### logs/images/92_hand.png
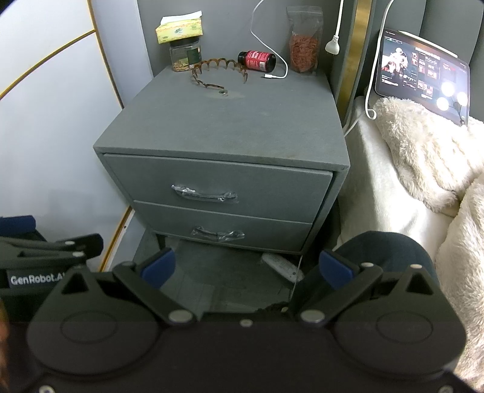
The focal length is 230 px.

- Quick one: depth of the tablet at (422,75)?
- 31.6 centimetres
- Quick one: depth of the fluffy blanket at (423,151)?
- 28.2 centimetres
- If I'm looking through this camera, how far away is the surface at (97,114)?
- 48.8 centimetres
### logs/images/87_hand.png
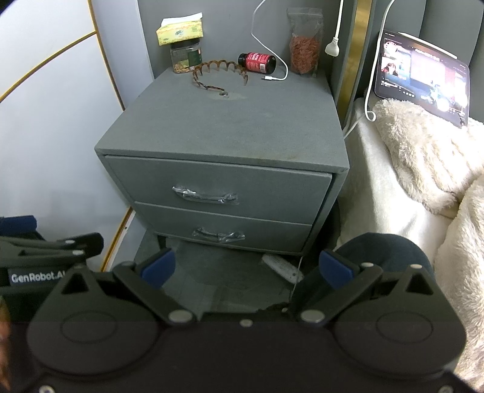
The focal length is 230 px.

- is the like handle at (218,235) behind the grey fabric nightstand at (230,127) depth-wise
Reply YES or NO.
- YES
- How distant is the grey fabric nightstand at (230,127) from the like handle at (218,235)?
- 28.5 centimetres
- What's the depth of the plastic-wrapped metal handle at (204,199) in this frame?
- 43.0 centimetres
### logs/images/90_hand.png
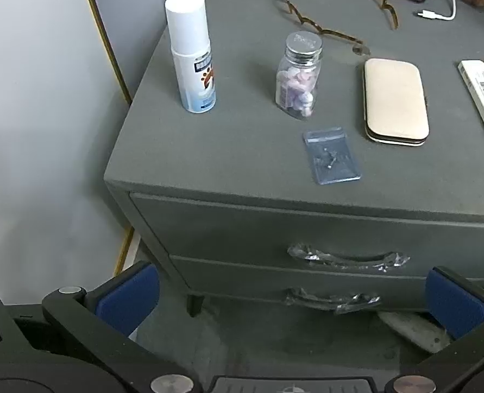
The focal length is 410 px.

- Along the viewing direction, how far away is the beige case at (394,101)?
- 37.3 centimetres
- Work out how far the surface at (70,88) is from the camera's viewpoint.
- 48.7 centimetres
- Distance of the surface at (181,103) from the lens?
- 40.0 centimetres
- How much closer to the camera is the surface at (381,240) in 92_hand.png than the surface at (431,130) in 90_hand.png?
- 18.9 centimetres
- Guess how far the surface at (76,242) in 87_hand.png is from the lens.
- 12.4 centimetres
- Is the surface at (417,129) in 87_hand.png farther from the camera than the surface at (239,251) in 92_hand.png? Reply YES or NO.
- NO
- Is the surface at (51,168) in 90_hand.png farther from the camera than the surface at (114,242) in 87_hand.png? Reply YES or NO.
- NO
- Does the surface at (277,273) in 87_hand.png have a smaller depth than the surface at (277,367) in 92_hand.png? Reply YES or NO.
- NO
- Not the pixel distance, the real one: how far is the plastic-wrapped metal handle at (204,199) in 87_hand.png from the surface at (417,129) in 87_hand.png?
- 41.7 centimetres
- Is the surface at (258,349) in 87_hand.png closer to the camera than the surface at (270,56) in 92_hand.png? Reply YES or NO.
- YES
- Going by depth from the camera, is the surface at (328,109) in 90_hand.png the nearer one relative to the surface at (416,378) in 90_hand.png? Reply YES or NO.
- NO
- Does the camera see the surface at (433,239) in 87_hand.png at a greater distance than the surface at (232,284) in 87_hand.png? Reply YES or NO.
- NO
